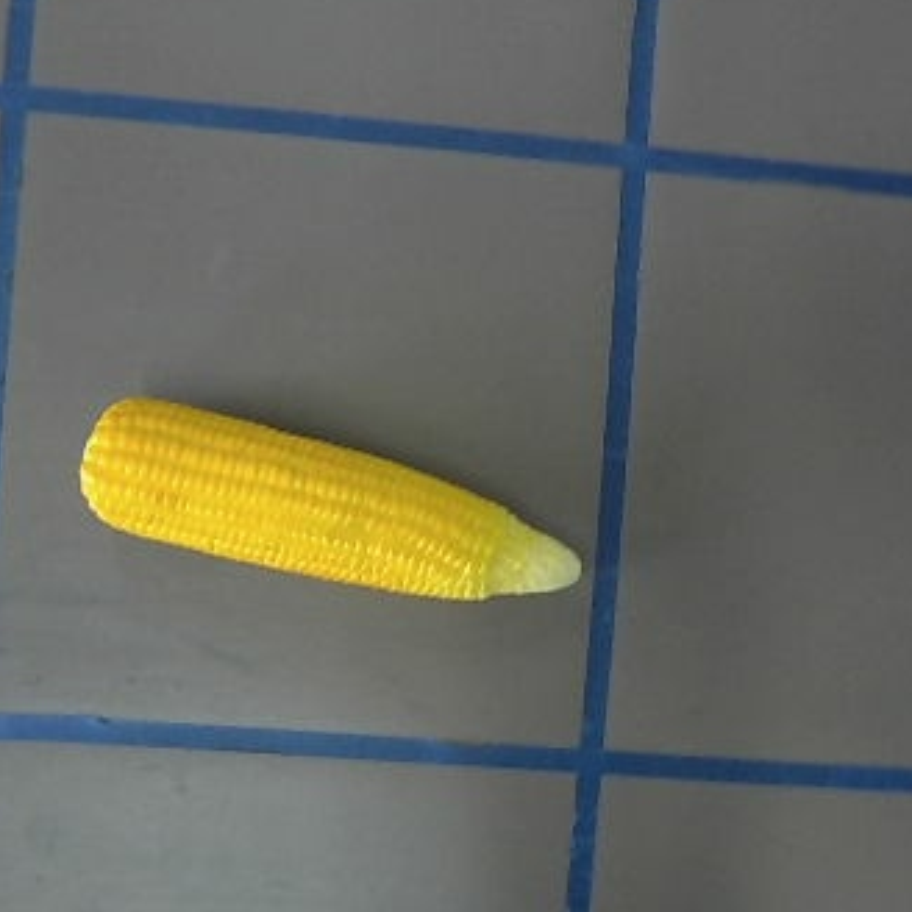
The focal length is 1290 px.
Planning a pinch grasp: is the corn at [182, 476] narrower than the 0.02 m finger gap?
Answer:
No.
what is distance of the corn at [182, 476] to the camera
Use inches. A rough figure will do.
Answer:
About 18 in.
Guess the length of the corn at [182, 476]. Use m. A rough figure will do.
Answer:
About 0.19 m.
